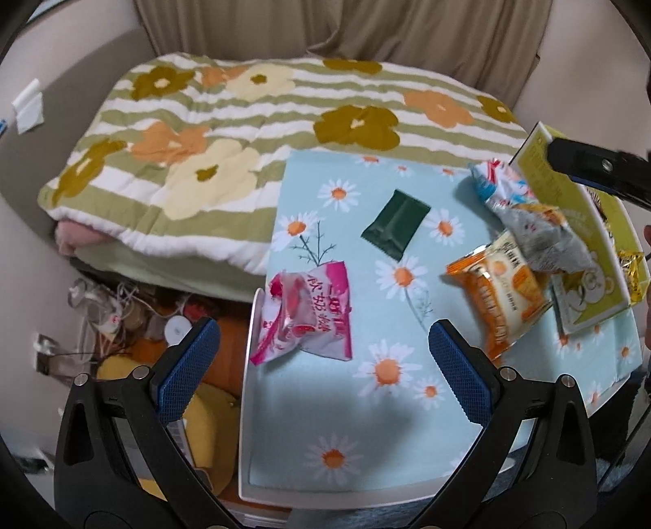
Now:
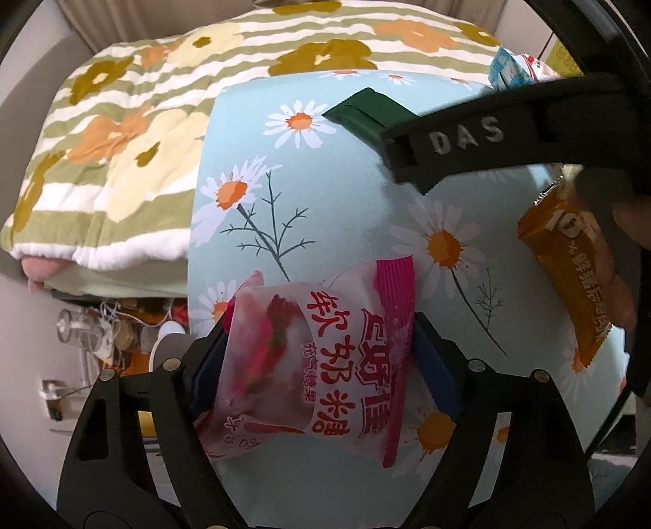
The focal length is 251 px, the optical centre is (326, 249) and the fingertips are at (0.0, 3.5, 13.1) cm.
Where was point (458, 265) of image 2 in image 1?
[409, 286]
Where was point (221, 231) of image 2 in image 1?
[289, 247]
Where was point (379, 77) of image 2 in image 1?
[391, 168]
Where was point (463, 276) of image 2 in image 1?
[411, 292]
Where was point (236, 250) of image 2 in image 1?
[297, 258]
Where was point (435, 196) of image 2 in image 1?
[405, 250]
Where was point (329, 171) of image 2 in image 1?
[350, 227]
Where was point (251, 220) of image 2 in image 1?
[306, 245]
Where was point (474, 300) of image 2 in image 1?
[415, 305]
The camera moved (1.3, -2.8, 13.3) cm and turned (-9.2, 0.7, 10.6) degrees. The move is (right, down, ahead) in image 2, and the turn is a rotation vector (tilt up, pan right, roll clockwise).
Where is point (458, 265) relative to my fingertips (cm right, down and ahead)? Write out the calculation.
In image 1: (409, 286)
Lens distortion: too large to triangulate
Estimated depth ≈ 12.9 cm
Right of the camera ≈ 7.5 cm
Down from the camera ≈ 0.9 cm
From the fingertips = (right, down, depth) − fingertips = (7.5, 0.9, 12.9) − (0.0, 3.5, 13.1) = (7.5, -2.6, -0.2) cm
Between the fingers? no
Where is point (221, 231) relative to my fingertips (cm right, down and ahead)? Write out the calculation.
In image 1: (289, 247)
Lens distortion: too large to triangulate
Estimated depth ≈ 13.7 cm
Right of the camera ≈ -6.1 cm
Down from the camera ≈ -1.1 cm
From the fingertips = (right, down, depth) − fingertips = (-6.1, -1.1, 13.7) − (0.0, 3.5, 13.1) = (-6.1, -4.6, 0.6) cm
Between the fingers? no
